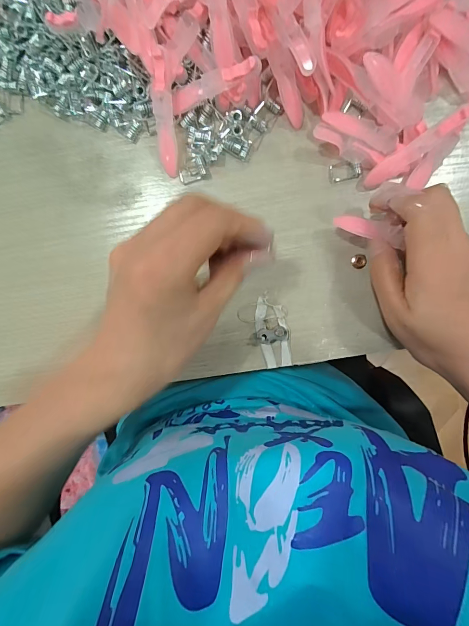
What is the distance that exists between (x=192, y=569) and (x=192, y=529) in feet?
0.047

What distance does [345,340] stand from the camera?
0.256 meters

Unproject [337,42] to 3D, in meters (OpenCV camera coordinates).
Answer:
(0.069, -0.181, 0.210)

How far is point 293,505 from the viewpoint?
15.4cm

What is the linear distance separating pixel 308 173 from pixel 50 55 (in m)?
0.217

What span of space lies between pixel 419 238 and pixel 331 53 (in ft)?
0.469

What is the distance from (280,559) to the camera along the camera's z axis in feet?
0.482

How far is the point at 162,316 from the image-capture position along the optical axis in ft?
0.500

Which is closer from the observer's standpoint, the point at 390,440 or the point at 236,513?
the point at 236,513

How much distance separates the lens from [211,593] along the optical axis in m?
0.134

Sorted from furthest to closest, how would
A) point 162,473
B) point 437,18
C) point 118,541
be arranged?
point 437,18, point 162,473, point 118,541

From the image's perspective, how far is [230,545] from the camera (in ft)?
0.471

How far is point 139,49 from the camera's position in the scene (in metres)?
0.216

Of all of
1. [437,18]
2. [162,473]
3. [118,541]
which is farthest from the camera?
[437,18]

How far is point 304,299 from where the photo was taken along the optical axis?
0.840ft

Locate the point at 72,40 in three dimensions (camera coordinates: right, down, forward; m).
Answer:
(-0.118, -0.198, 0.228)

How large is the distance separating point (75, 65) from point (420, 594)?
0.381 m

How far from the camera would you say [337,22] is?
216mm

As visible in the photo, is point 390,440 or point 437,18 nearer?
point 390,440

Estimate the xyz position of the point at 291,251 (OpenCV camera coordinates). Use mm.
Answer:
(46, -49, 253)

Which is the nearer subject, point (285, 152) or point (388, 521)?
point (388, 521)

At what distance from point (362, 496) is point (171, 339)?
4.70 inches

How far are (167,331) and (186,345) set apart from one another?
0.017m
